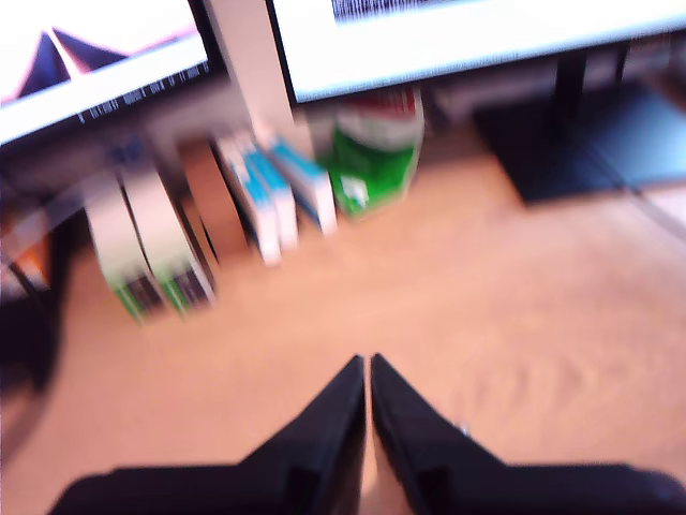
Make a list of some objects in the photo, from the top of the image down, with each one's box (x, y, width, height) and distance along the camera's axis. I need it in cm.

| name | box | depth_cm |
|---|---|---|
| computer monitor | [268, 0, 418, 201] | 34.7 |
| computer monitor | [0, 0, 226, 154] | 33.5 |
| green and white container | [320, 90, 104, 127] | 47.7 |
| brown box | [180, 141, 68, 124] | 39.7 |
| green and white container | [122, 158, 93, 155] | 36.2 |
| green and white container | [84, 176, 80, 144] | 36.5 |

